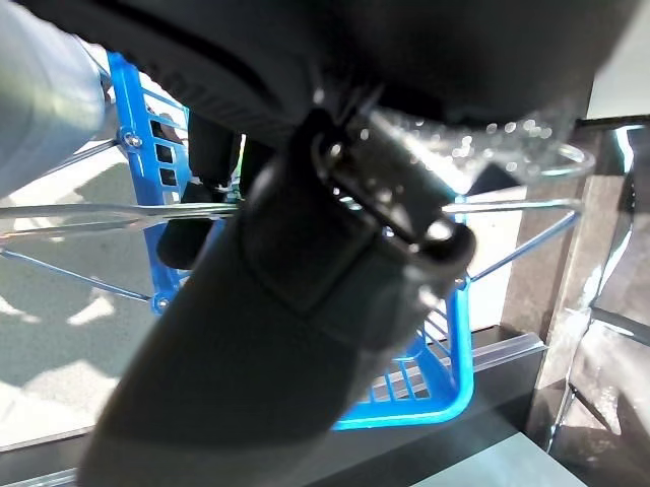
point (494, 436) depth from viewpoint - 864 millimetres
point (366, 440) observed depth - 634 millimetres
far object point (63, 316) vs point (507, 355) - point (507, 355)
